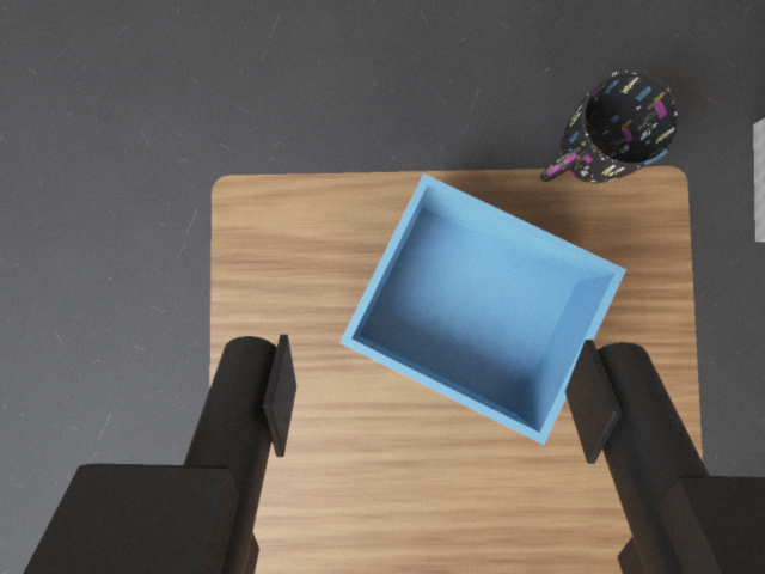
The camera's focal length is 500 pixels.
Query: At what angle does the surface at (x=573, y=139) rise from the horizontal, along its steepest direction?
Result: 87°.
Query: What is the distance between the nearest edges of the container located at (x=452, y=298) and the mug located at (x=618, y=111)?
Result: 0.055 metres.
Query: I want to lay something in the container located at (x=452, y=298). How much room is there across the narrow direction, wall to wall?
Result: 0.135 metres.
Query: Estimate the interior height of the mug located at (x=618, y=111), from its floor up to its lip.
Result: 0.072 metres.
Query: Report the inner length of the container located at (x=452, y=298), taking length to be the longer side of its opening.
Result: 0.160 metres.
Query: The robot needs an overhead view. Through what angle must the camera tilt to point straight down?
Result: 4°.
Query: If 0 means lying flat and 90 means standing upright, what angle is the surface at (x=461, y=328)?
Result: 0°.
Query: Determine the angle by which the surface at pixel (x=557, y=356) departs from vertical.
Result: 0°.
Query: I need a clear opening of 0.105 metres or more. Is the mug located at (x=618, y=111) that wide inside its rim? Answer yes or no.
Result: No.
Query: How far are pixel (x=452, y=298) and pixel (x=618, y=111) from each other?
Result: 0.232 metres.
